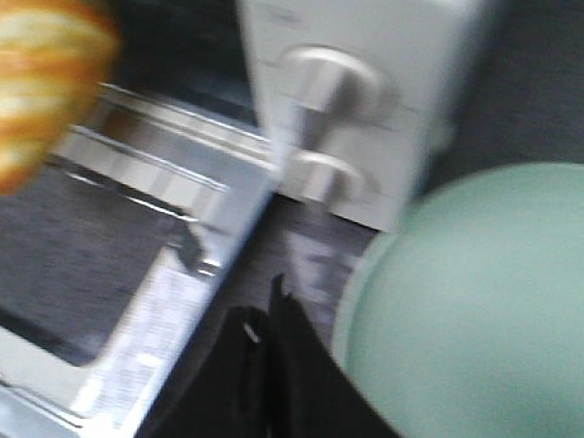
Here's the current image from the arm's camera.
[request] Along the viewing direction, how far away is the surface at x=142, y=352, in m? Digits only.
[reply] 0.288
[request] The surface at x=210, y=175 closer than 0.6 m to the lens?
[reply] Yep
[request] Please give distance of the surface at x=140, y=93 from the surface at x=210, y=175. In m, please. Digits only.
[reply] 0.066
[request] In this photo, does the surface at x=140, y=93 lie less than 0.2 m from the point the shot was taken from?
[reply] Nope
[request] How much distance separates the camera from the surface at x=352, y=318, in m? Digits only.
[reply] 0.298
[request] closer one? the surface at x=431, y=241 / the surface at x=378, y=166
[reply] surface at x=378, y=166
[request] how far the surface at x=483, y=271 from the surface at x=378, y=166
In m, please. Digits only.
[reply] 0.113
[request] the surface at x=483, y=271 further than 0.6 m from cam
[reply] Nope
